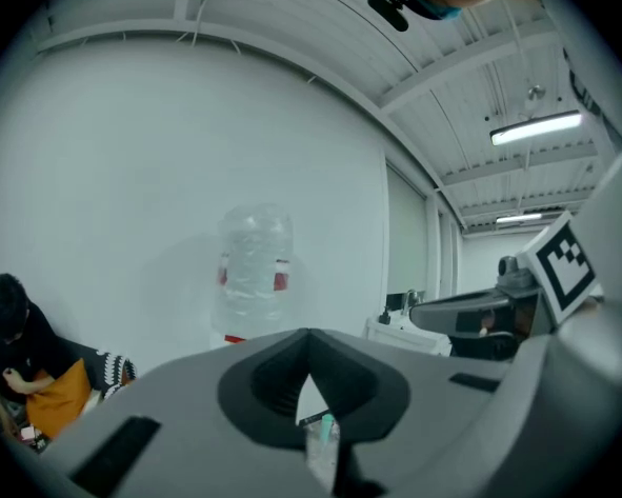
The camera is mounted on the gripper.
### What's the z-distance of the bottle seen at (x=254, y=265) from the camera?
18.0 inches

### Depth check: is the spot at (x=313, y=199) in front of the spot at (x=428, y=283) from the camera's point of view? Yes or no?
yes

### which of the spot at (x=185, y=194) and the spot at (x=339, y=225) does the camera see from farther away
the spot at (x=339, y=225)

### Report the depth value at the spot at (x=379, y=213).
50.7 inches

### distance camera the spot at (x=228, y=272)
17.4 inches

